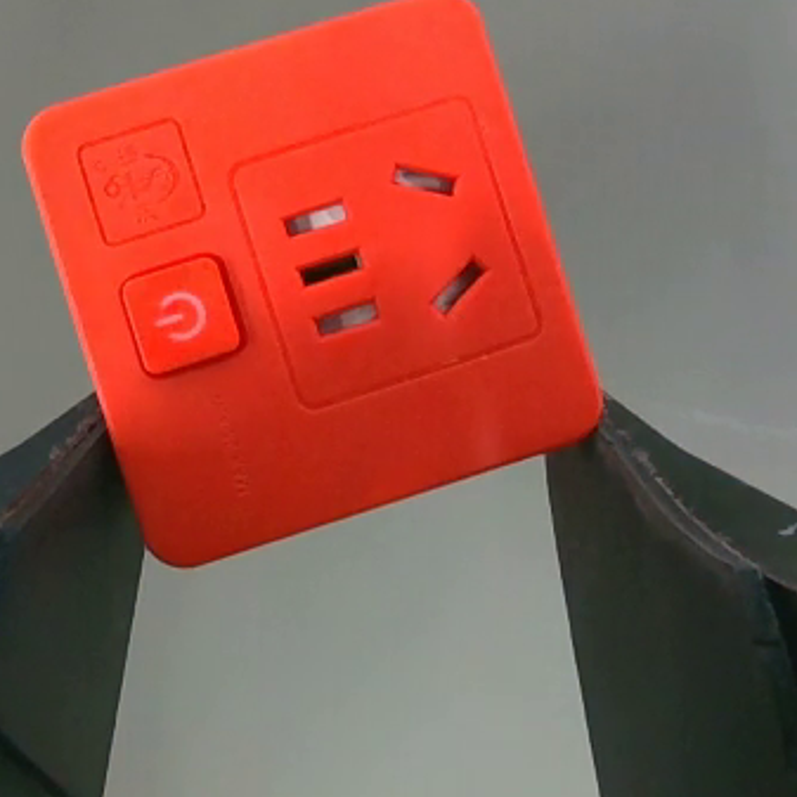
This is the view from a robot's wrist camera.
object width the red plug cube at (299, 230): 5.8 cm.
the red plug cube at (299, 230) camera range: 11.1 cm.
